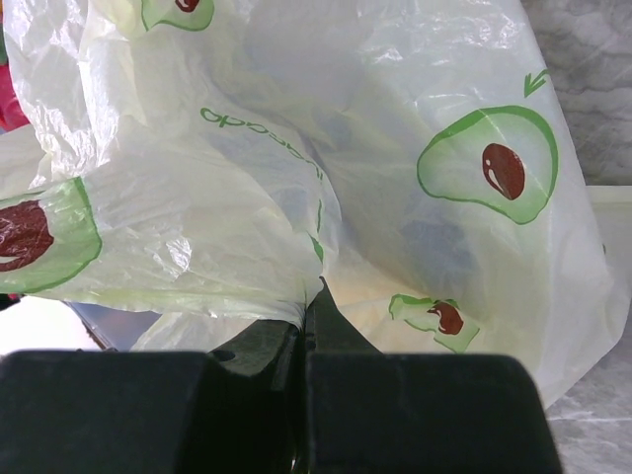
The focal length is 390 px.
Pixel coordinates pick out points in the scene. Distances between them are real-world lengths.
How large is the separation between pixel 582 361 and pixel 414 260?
0.09 m

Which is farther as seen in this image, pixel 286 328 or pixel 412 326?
pixel 412 326

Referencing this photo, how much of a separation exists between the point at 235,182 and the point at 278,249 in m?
0.03

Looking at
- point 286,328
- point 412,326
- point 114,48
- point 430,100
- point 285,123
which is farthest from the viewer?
point 412,326

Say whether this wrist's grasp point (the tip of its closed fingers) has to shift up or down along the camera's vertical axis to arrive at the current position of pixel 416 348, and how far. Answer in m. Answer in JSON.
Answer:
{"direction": "down", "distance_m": 0.045}

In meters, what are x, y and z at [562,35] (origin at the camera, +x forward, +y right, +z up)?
(0.164, 0.102, 0.085)

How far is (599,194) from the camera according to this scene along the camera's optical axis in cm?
17.8

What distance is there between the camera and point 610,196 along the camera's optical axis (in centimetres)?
17.6

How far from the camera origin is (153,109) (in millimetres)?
150

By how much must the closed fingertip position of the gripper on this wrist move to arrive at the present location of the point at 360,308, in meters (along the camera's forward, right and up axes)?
(0.080, 0.027, -0.025)

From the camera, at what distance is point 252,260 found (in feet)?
0.39

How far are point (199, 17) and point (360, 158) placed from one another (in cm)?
10.0

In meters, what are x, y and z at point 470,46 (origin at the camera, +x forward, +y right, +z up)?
(0.164, 0.063, 0.080)

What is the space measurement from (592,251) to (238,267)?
13.1 centimetres

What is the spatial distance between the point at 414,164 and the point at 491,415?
0.556ft

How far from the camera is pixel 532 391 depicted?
0.03 m

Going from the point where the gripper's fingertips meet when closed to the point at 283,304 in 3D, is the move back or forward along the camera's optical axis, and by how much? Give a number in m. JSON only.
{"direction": "back", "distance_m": 0.040}

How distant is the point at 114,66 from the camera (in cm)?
15.1

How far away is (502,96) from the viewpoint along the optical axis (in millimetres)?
157

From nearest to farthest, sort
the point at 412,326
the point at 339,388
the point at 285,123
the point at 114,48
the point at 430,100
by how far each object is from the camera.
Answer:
the point at 339,388 < the point at 114,48 < the point at 430,100 < the point at 285,123 < the point at 412,326

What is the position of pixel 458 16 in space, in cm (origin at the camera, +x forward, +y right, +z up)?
(16.4, 5.8, 9.3)

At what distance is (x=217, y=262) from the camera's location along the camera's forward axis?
0.390 ft

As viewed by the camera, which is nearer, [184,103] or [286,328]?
[286,328]

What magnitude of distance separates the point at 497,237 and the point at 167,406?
0.17 meters

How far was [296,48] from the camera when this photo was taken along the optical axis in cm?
19.1

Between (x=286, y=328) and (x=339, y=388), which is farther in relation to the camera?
(x=286, y=328)

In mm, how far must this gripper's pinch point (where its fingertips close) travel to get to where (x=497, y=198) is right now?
90
